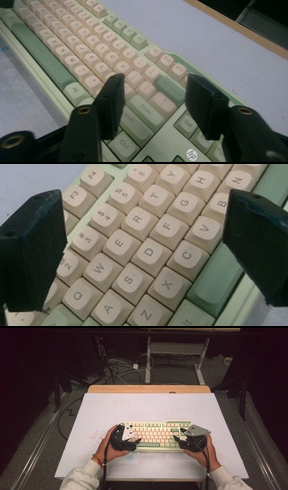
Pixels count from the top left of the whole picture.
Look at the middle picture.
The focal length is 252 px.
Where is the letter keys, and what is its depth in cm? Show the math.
Pixel: (141, 252)
Edge pixels: (142, 269), (159, 244)
Size in pixels = √((159 − 142)² + (269 − 244)²) = 30 px
Physical size ≈ 1.7 cm
Distance from the camera = focal length × physical size / size in pixels = 252 × 1.7 / 30 = 14.3 cm
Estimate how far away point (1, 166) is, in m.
0.270
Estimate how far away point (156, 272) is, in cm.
14.0
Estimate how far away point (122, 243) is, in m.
0.149
